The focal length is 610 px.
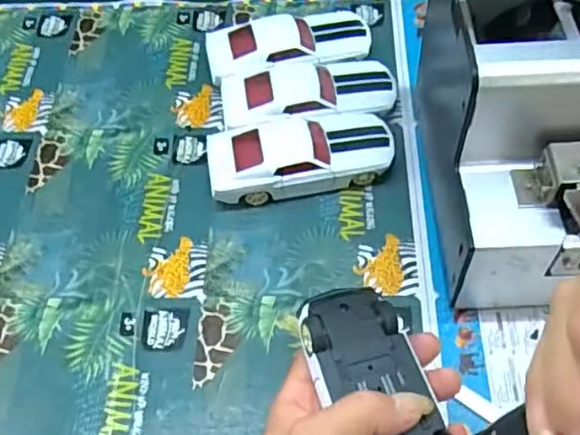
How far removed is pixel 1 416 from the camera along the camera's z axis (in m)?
0.366

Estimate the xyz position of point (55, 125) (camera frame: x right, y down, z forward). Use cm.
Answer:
(-18.6, -7.3, 48.8)

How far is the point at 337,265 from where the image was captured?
0.404m

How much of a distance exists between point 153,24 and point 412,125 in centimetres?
24.9

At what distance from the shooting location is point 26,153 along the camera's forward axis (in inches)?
18.67

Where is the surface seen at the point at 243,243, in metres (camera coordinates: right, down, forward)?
(-0.032, 0.018, 0.419)

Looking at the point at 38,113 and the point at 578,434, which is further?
the point at 38,113

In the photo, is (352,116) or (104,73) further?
(104,73)

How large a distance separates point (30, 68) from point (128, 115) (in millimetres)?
111

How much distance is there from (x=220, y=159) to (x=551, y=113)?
0.702 feet

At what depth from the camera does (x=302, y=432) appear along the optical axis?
0.265m

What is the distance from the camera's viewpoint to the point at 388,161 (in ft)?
1.385

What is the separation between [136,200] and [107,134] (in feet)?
0.229

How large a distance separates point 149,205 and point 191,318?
0.095m

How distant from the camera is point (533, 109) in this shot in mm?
330

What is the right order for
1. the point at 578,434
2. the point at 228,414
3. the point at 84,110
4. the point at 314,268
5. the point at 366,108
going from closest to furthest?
the point at 578,434, the point at 228,414, the point at 314,268, the point at 366,108, the point at 84,110

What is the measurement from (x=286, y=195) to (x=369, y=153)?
6.6 centimetres

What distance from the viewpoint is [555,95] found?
1.071ft

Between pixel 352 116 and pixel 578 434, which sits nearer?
pixel 578 434

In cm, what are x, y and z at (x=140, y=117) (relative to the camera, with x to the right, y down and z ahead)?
(-11.8, -7.9, 48.4)

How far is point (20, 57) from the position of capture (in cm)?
52.9

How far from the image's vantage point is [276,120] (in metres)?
0.431

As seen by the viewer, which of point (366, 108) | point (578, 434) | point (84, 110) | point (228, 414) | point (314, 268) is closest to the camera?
point (578, 434)
